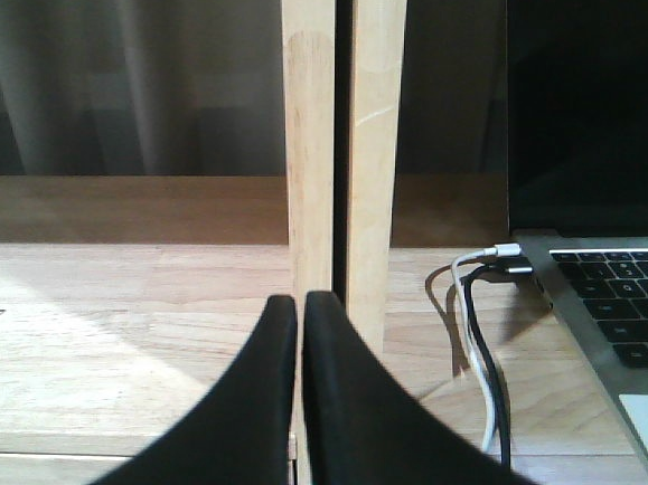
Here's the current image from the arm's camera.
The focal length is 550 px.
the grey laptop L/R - Right
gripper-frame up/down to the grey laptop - Up 48 mm
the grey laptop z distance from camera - 402 mm
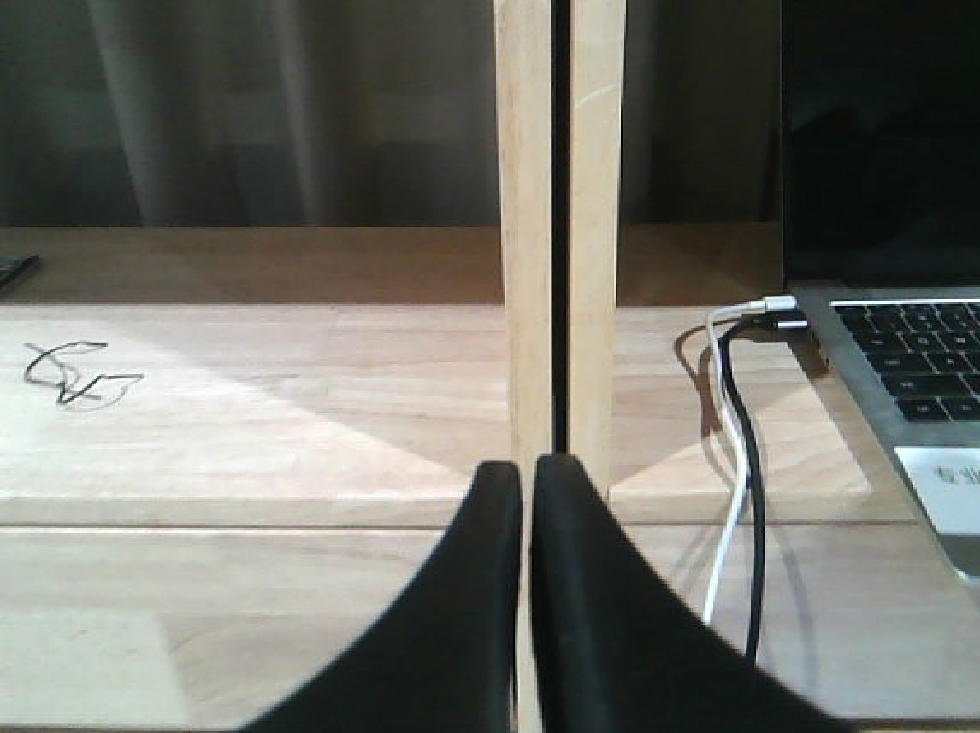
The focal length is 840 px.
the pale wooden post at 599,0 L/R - Right
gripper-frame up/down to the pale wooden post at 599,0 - Up 64 mm
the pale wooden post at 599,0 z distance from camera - 271 mm
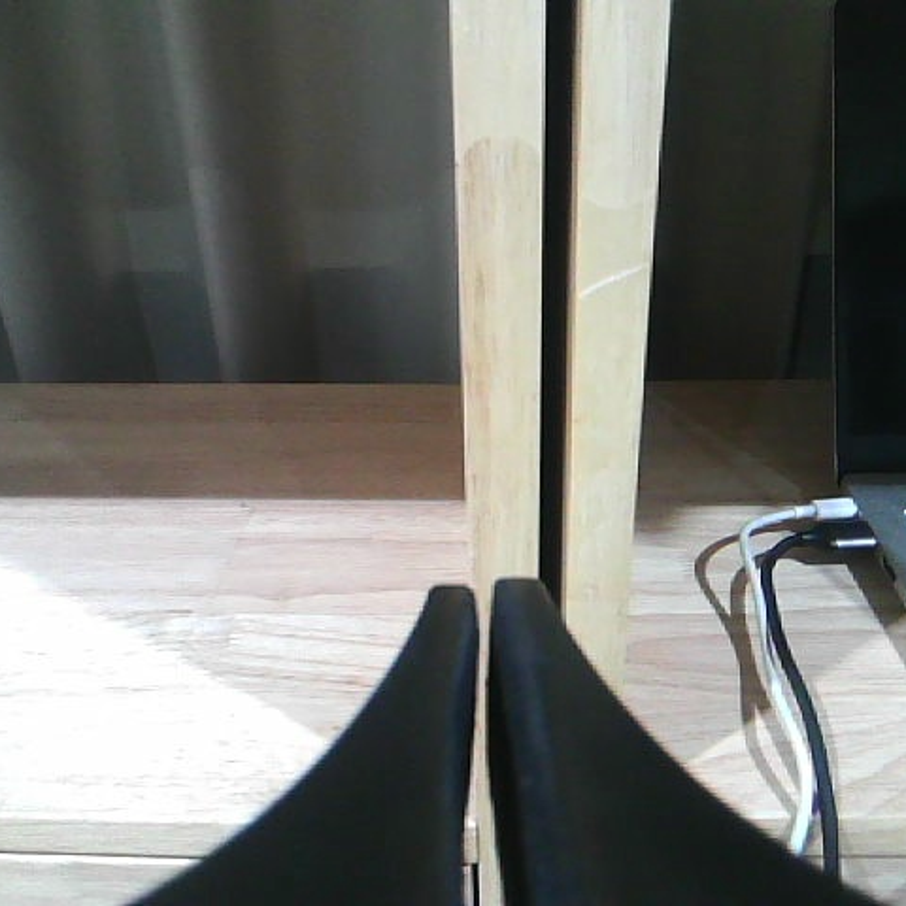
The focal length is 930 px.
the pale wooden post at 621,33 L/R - Right
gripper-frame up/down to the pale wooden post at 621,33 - Up 74 mm
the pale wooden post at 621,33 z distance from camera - 181 mm
